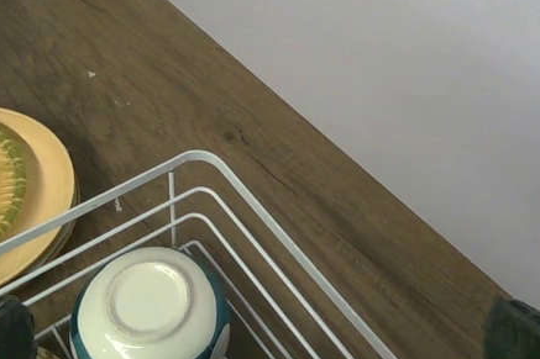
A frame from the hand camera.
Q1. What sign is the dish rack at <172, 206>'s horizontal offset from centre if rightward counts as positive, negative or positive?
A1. negative

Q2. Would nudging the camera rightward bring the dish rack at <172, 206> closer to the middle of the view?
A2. no

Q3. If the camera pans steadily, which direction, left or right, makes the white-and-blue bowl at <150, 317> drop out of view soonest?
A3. right

